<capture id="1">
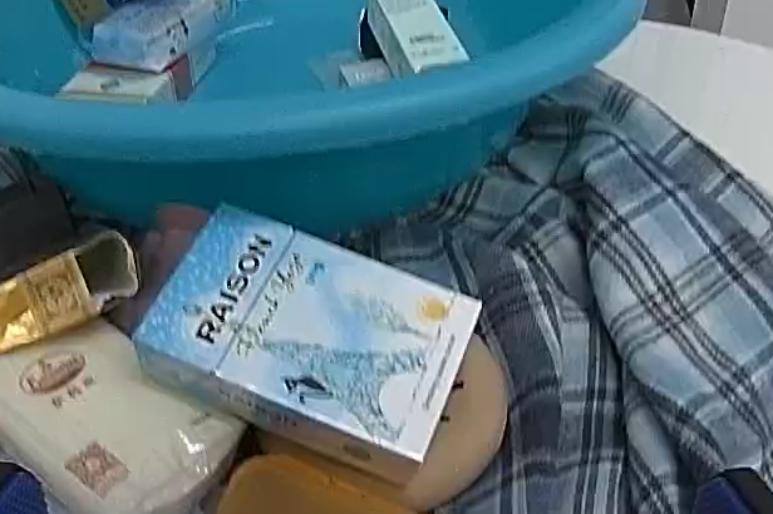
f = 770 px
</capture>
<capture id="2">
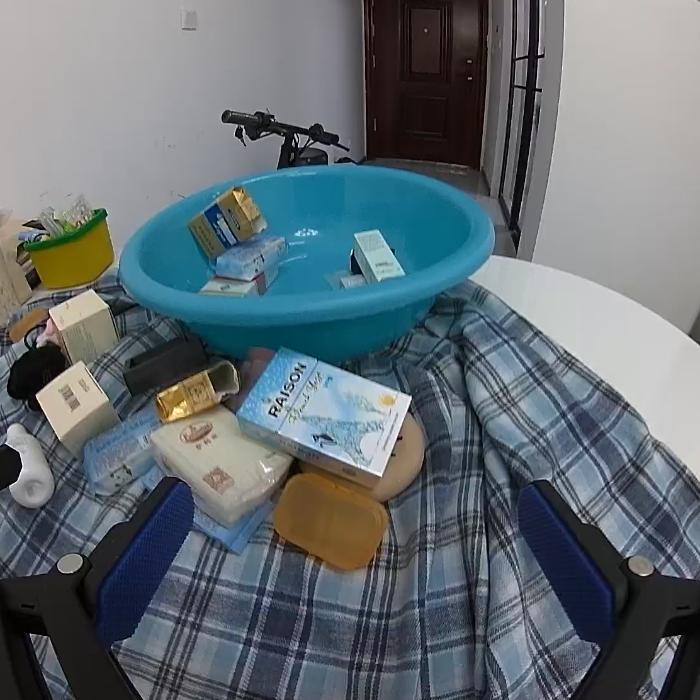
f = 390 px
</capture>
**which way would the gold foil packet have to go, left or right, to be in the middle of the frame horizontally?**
Right.

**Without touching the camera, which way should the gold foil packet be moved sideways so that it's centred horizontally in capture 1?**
Right.

